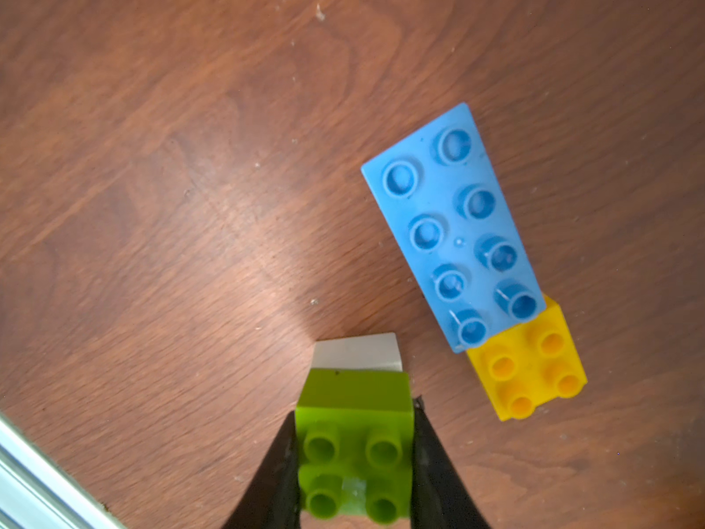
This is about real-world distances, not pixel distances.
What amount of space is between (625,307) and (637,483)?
0.089 m

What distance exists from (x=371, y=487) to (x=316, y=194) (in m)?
0.081

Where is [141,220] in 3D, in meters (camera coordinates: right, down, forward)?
(-0.071, -0.014, 0.104)

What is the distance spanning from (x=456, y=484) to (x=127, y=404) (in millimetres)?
132

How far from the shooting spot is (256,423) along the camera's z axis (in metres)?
0.128

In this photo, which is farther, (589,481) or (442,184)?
(589,481)

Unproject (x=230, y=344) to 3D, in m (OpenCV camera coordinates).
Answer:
(-0.047, 0.029, 0.117)

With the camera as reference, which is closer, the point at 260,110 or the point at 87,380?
the point at 260,110

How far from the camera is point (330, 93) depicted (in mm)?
90

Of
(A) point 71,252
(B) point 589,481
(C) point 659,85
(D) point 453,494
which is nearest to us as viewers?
(D) point 453,494

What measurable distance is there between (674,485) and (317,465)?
0.175 meters

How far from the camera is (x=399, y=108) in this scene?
0.297ft

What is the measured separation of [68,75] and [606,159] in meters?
0.169

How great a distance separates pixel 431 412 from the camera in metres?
0.124

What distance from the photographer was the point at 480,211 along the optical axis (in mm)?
80

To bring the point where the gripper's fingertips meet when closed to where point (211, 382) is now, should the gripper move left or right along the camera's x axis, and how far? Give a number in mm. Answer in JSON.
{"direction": "left", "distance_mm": 61}

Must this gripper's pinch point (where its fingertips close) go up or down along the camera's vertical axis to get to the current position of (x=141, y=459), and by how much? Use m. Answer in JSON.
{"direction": "down", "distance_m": 0.031}

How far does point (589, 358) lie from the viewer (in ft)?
0.377

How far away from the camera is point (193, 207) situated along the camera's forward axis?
4.00 inches

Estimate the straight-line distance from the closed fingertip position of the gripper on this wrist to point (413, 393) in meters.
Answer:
0.033

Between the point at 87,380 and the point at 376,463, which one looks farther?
the point at 87,380

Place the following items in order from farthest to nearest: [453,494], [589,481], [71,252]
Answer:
[589,481] > [71,252] > [453,494]

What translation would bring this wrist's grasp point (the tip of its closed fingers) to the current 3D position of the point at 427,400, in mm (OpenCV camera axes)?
(27, 2, 26)

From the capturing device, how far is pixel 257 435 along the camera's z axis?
0.426ft

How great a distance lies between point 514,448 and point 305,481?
9.9cm

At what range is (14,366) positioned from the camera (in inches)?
4.83

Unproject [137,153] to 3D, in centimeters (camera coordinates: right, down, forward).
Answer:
(-6.8, -3.3, 9.7)
